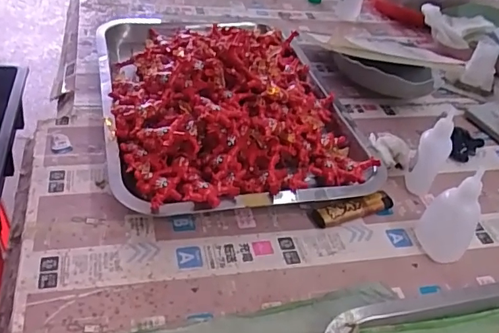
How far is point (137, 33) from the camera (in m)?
0.502
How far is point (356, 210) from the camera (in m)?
0.438
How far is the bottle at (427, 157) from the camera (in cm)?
46.6
